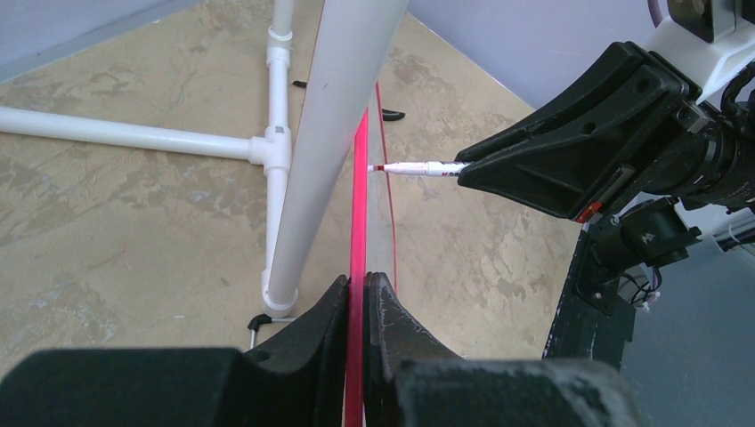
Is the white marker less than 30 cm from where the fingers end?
Yes
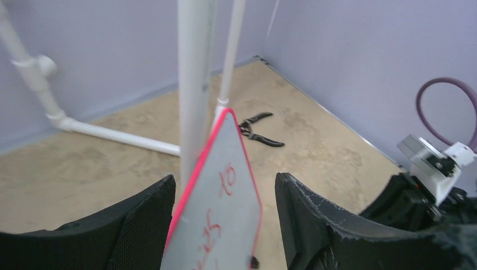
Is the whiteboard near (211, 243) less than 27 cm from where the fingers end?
Yes
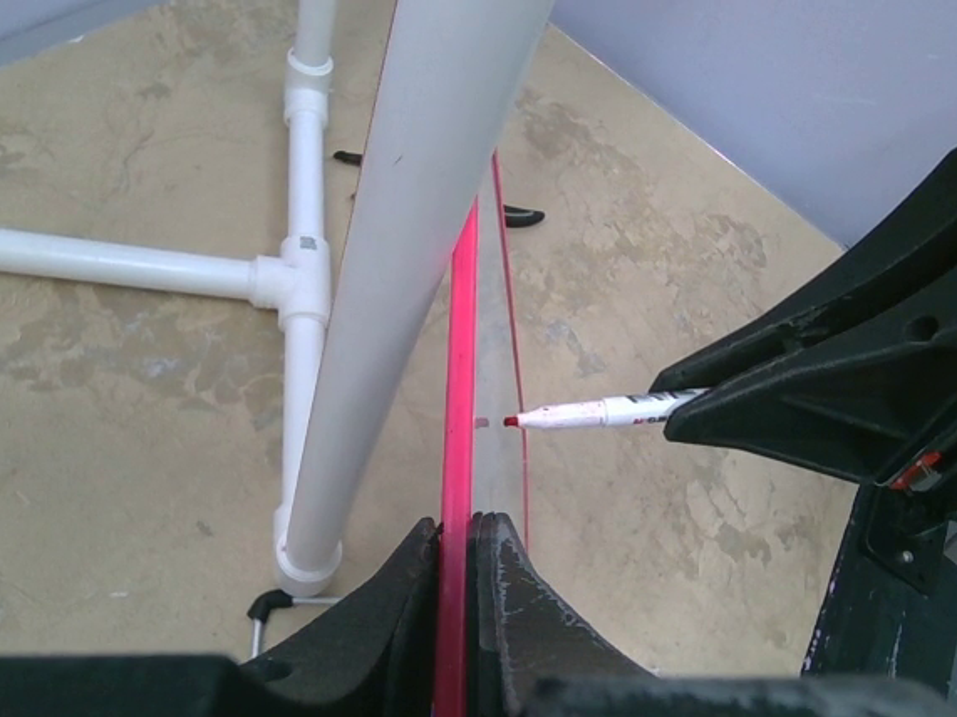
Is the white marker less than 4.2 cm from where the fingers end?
No
